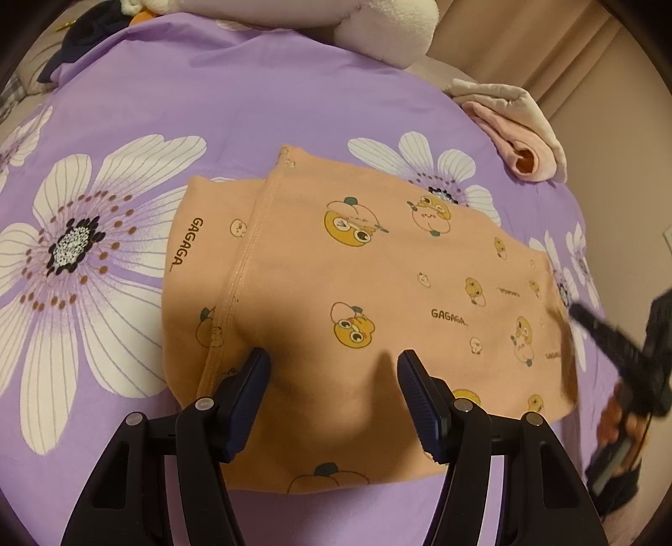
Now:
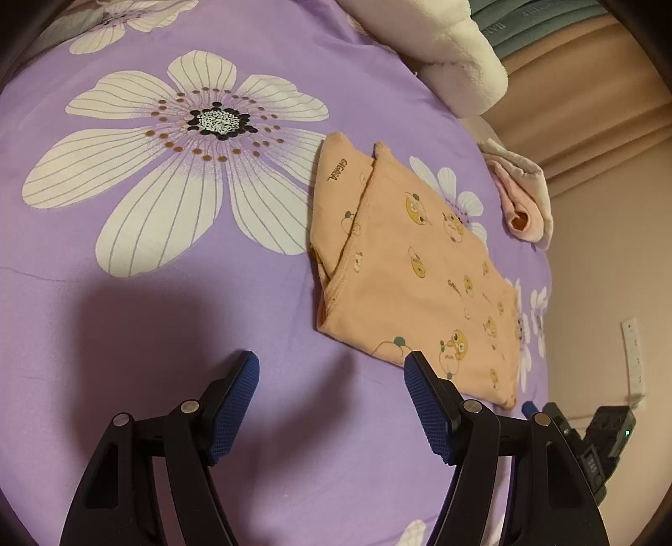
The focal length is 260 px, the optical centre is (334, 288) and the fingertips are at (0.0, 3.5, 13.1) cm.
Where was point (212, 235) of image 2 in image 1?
[79, 402]
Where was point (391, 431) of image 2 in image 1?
out of view
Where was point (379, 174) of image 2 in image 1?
[265, 206]
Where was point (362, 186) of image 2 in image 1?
[237, 242]
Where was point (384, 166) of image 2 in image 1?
[279, 185]
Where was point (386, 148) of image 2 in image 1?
[295, 150]
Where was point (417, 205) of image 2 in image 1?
[354, 213]
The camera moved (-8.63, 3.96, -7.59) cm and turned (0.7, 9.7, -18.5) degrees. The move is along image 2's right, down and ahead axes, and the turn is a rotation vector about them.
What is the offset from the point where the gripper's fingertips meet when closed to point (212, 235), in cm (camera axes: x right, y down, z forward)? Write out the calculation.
Same point in image 1: (79, 402)
Lens distortion: too large to triangulate
Depth by eye ~ 12.3 cm
Right of the camera ~ -6.4 cm
Down from the camera ~ -2.8 cm
Offset = (right, down, depth) - fingertips = (-6.4, -2.8, 12.3) - (0.0, 3.5, 13.1) = (-6.4, -6.3, -0.8) cm
If I closed now, would that point be between the fingertips? no
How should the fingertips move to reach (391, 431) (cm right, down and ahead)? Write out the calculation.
Same point in image 1: out of view, so can't triangulate
Depth by eye ~ 15.6 cm
Right of the camera ~ 3.9 cm
Down from the camera ~ 9.9 cm
Offset = (right, down, depth) - fingertips = (3.9, 9.9, 15.6) - (0.0, 3.5, 13.1) = (3.9, 6.4, 2.5) cm
If I closed now, would that point be between the fingertips? no
